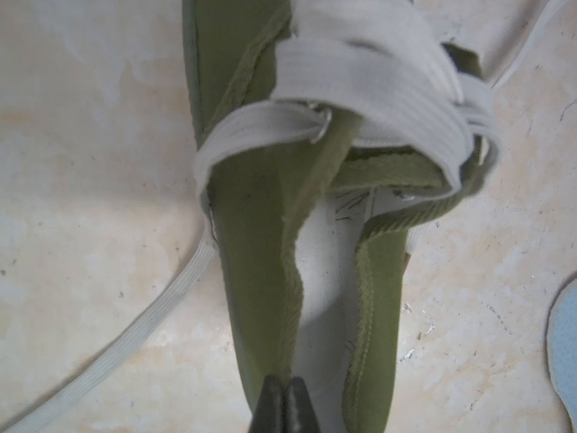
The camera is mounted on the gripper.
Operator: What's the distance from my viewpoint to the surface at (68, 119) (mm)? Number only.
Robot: 138
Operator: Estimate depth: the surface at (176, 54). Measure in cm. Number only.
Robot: 14.4
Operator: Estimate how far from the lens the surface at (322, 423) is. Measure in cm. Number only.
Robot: 12.9
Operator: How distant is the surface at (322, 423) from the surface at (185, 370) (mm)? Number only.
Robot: 89
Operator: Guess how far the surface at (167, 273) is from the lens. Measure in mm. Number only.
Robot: 159
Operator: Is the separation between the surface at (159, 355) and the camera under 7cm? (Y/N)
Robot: N
